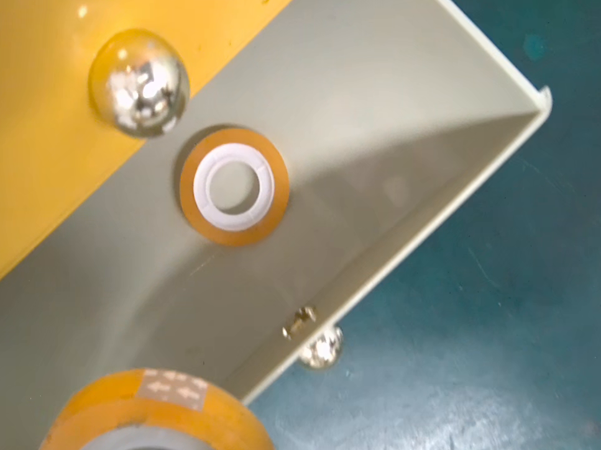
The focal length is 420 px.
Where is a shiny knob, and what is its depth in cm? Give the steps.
Pixel: (136, 74)
Edge pixels: (114, 126), (165, 41)
Apparent size = √((165 - 114)² + (126 - 41)²) = 99 px
Real size ≈ 2.1 cm
Depth = focal length · real size / apparent size = 420 · 2.1 / 99 = 8.9 cm
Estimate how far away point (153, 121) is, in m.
0.094
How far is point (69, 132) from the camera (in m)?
0.103
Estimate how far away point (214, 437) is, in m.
0.080
